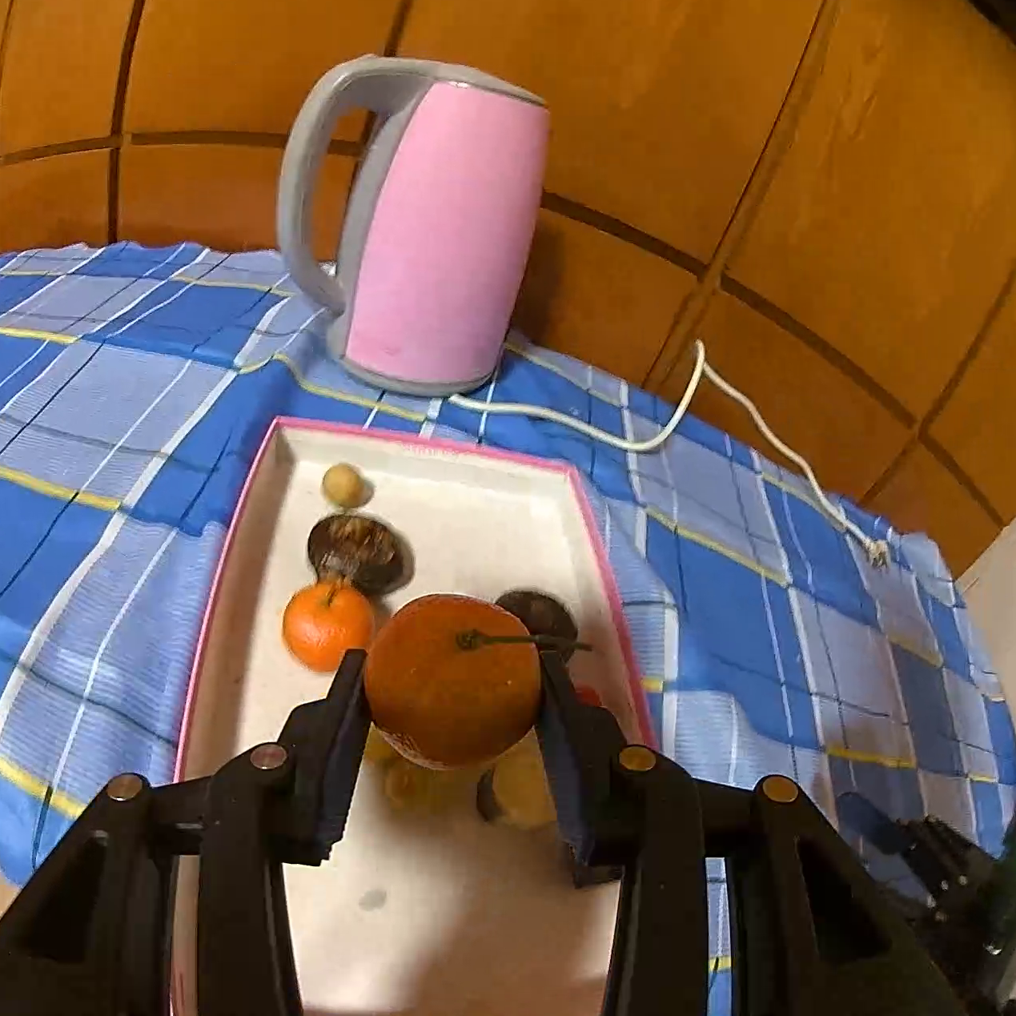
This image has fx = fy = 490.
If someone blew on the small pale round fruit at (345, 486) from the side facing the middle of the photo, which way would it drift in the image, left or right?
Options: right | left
left
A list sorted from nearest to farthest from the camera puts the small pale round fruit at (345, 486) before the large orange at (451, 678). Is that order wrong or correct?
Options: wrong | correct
wrong
